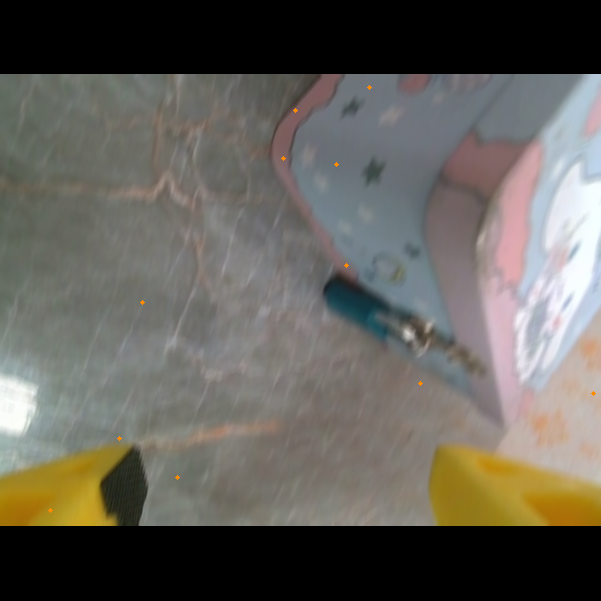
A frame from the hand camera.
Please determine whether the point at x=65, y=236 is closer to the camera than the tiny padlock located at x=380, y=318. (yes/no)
yes

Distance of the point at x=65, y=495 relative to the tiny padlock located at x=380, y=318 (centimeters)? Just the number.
13.1

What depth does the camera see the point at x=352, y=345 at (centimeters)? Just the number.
23.0

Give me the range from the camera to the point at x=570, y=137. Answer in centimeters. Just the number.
10.5

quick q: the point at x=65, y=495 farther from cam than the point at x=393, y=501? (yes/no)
no

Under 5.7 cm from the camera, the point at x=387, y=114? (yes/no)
no

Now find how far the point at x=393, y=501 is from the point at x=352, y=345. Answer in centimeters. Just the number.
24.4

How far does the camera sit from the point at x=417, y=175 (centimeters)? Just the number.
10.5

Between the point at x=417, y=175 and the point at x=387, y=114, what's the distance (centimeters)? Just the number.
2.4

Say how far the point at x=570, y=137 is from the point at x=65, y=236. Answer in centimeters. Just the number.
12.4

